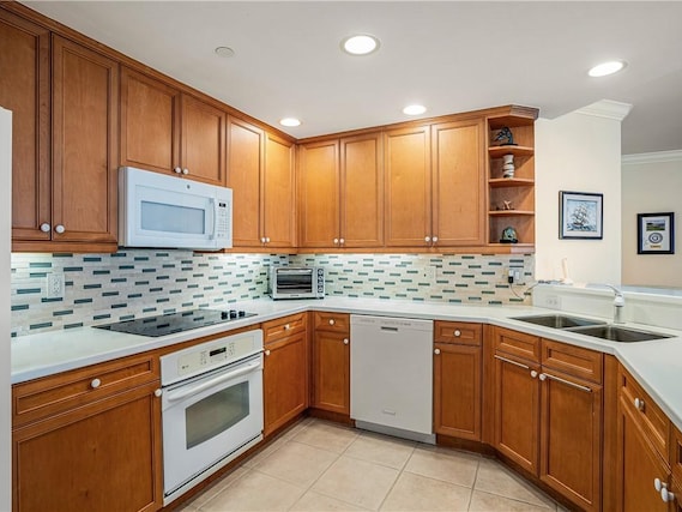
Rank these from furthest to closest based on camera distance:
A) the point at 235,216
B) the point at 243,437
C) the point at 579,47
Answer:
the point at 235,216 → the point at 243,437 → the point at 579,47

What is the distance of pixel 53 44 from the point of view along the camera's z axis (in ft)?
5.44

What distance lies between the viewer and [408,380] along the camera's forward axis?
262 cm

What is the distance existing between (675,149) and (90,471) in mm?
5865

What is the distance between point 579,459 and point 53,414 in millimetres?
2264

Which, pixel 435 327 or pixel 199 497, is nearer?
pixel 199 497

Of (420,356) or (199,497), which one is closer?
(199,497)

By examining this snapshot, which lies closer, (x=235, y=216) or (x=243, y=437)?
(x=243, y=437)

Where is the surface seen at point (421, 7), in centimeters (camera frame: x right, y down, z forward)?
(32, -100, 155)

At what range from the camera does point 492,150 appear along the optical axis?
8.87 ft

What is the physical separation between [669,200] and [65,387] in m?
5.82

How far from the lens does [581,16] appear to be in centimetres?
161

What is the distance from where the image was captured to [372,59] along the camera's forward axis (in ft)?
6.48

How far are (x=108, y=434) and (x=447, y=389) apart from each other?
1.92 m

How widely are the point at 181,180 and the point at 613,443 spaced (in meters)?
2.48

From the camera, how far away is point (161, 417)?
1.77m

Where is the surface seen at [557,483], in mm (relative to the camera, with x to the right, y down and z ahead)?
(1095, 1150, 1949)

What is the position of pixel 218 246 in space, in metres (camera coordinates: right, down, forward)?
(-0.78, -0.06, 2.42)

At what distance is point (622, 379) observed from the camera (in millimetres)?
1619

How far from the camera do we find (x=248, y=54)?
6.29 feet

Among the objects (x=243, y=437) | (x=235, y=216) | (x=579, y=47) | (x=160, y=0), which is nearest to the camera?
(x=160, y=0)

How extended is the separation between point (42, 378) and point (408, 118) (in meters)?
2.62

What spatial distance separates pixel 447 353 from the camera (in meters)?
2.53
